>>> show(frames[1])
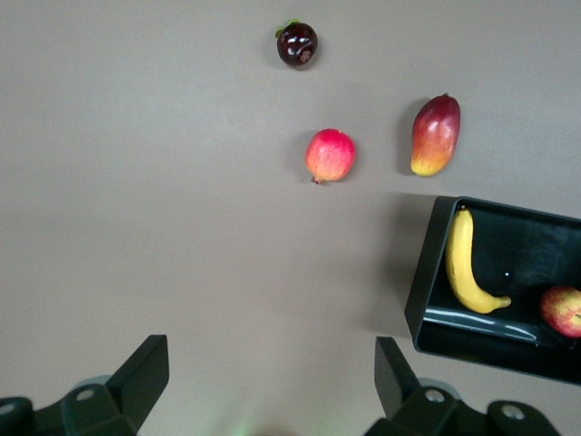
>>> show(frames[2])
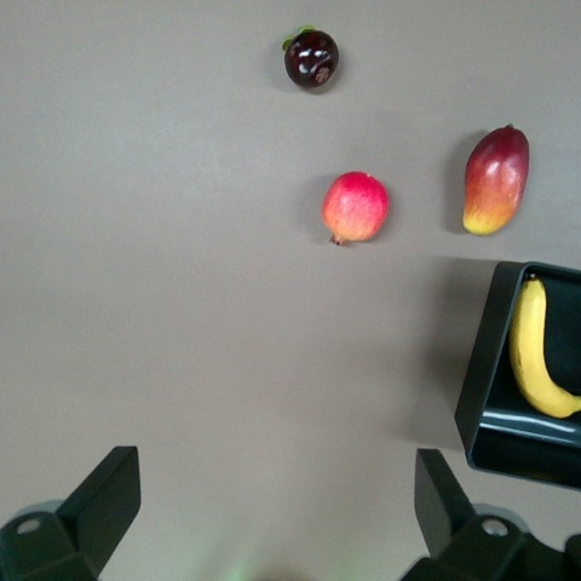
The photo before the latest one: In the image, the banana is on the right.
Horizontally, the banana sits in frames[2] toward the right.
